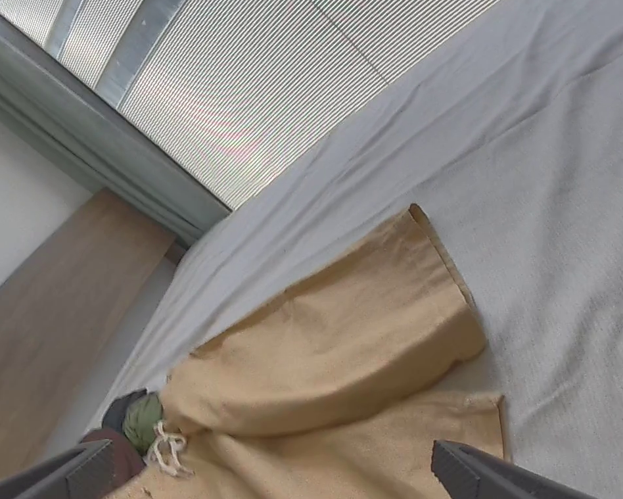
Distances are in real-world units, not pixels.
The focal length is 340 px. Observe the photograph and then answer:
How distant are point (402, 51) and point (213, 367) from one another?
3.529 feet

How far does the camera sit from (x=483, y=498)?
0.212 ft

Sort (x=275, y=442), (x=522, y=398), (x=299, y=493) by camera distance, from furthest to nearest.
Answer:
(x=275, y=442), (x=299, y=493), (x=522, y=398)

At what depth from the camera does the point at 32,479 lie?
5.0 centimetres

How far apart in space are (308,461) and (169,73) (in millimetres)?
1305

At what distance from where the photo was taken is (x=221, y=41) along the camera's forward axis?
1043mm

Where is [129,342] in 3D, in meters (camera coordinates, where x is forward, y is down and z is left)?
(1.058, 0.321, 0.636)

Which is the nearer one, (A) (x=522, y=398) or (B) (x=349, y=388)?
(A) (x=522, y=398)

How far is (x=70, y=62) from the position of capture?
1.103m

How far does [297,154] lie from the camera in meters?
1.247

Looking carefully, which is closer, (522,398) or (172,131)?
(522,398)

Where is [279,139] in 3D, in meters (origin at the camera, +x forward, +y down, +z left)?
(1.225, -0.407, 0.112)

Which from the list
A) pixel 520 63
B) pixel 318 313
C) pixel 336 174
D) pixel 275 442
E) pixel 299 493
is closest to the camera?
pixel 299 493

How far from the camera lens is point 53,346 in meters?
0.838

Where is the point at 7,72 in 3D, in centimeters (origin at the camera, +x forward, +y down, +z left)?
(93.8, -72.7, 116.1)

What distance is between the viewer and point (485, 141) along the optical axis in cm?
38.8

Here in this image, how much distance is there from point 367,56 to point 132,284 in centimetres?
114.6

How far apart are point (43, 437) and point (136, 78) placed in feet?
4.170

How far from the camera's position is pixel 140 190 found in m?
1.275

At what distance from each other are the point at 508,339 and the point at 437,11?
3.646 feet

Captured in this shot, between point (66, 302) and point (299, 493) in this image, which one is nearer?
point (299, 493)

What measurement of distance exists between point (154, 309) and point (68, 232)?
0.446 m

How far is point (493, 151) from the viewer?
0.364m
